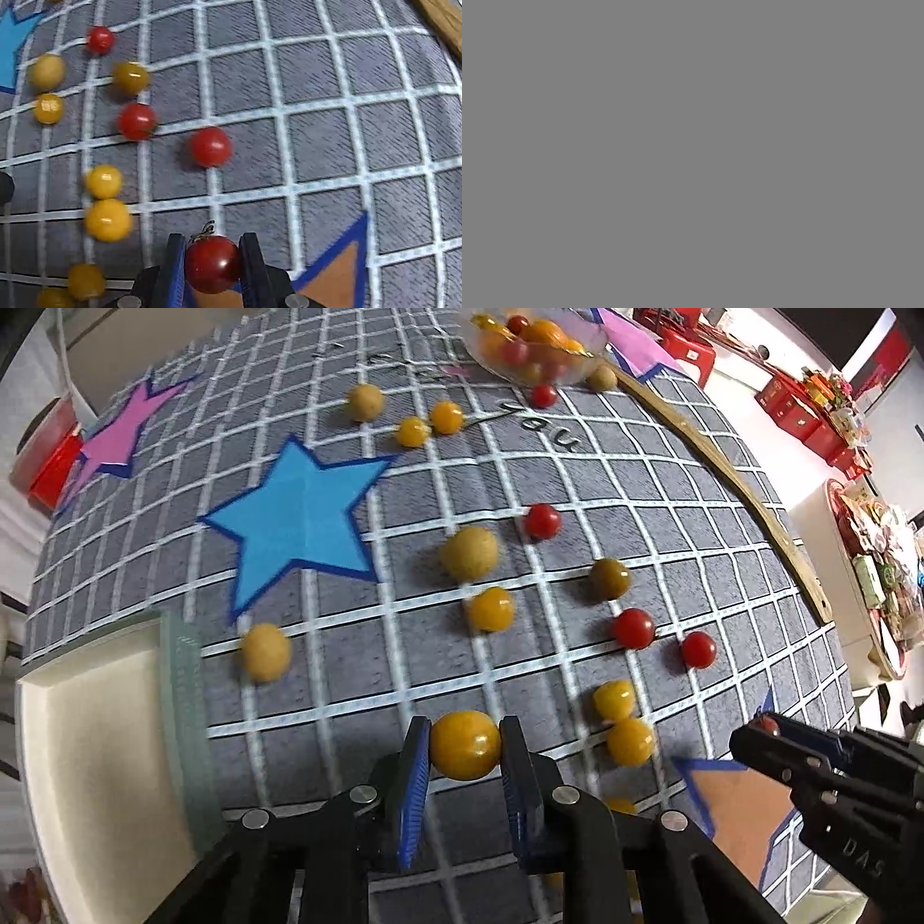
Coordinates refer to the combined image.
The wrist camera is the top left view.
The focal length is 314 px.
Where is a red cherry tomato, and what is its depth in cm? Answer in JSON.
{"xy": [212, 264], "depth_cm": 10.4}
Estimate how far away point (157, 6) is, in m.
0.198
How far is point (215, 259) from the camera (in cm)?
10.5
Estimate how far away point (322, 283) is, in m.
0.140
